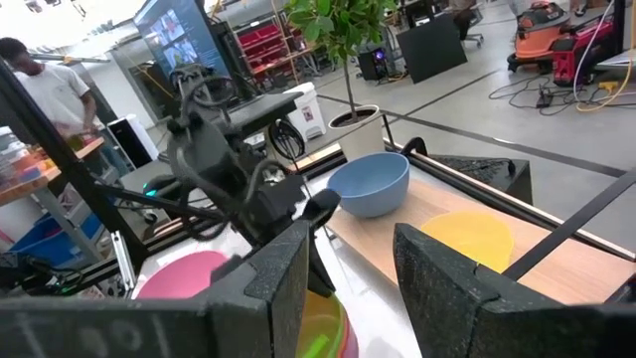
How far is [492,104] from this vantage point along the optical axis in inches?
120.92

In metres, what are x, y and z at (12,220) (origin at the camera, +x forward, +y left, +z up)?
(2.536, 2.467, -0.318)

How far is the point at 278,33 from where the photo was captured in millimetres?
4969

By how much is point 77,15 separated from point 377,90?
431.2 cm

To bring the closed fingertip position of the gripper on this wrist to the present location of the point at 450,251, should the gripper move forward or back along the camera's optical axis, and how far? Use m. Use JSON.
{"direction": "back", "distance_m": 0.028}

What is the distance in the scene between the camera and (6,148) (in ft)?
6.645

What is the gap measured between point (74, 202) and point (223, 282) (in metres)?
2.832

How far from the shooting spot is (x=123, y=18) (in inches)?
177.48

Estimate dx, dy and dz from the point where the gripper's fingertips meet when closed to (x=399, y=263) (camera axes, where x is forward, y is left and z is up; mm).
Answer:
(-14, -13, -6)

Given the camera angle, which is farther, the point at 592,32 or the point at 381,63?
the point at 381,63

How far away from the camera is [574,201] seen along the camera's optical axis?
1.683m

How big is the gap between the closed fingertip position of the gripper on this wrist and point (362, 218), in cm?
48.5

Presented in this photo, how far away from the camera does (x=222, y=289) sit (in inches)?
2.46

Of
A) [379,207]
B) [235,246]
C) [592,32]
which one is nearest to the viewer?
[379,207]

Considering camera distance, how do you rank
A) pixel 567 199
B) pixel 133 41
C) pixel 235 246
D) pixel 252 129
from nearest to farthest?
pixel 235 246, pixel 252 129, pixel 567 199, pixel 133 41

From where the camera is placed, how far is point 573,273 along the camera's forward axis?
344 mm

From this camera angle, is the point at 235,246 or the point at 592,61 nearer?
the point at 235,246

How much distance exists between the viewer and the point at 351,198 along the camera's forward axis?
0.520m

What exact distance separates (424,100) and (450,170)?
3.380 metres

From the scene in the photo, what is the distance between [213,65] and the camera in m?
1.218

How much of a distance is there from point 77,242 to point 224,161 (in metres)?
2.281

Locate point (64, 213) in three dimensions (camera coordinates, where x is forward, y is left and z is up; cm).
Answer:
(200.9, 162.9, -20.9)

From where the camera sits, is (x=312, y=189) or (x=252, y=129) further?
(x=252, y=129)

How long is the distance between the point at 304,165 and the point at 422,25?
411.3 cm

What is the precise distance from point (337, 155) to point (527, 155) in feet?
5.974

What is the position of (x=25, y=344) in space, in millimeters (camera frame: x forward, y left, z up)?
(36, 33, -18)

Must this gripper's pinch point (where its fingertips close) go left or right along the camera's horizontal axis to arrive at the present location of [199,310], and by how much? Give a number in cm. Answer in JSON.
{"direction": "left", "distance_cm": 2.4}
